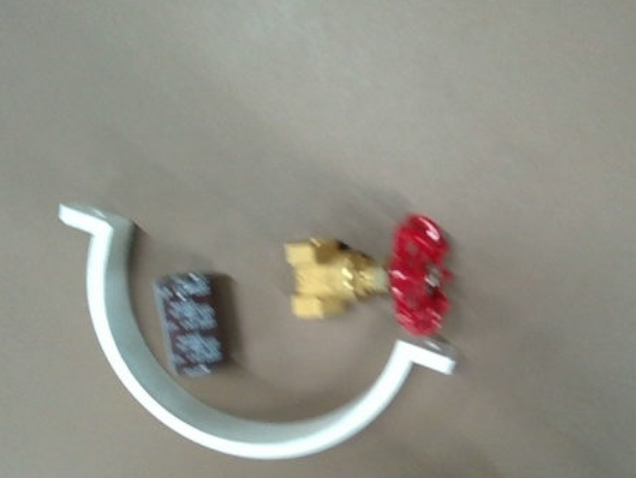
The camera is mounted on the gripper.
Q: Relative to the spare capacitor, is the camera's pointing error a leftward one?
A: no
Q: Poking the spare capacitor so it moves away from the image's vertical centre line: left or right side?
A: right
